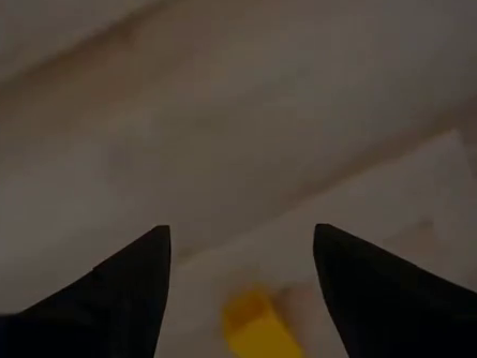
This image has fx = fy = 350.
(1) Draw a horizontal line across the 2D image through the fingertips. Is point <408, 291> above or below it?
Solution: Below.
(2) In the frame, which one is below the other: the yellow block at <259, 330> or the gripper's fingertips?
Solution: The yellow block at <259, 330>.
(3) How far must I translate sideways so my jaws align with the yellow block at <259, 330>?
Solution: Right 0.016 metres.
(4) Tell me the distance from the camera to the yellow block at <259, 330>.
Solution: 0.196 metres.
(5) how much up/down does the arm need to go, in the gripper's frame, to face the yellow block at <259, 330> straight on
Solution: Down 0.093 metres.
